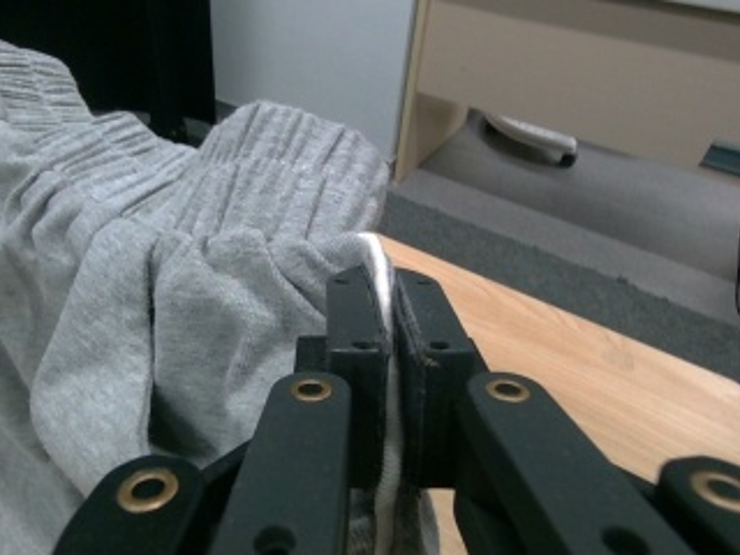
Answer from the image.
<question>What's the range from the camera to pixel (558, 387)? [centimetres] Just the number.</question>
<answer>39.7</answer>
<question>Where along the depth axis is pixel (153, 54), counting from the camera? [centimetres] Just the number.</question>
<answer>139.6</answer>
<question>For this image, is the camera closer to pixel (440, 341) or not, when compared with pixel (556, 343)?</question>
<answer>yes</answer>
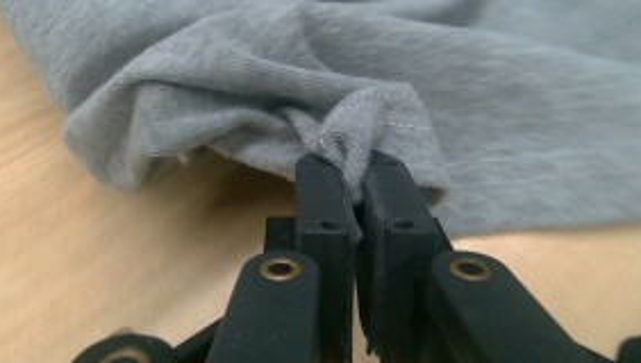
<question>What's the range from the camera to pixel (373, 64)? [centimetres] Just the number.</question>
<answer>14.1</answer>
<question>Where along the depth axis is pixel (98, 184), counting from the camera? [centimetres] Just the number.</question>
<answer>15.0</answer>
<question>For this image, is the camera closer to pixel (380, 193) or not, when compared with pixel (78, 255)?</question>
<answer>yes</answer>
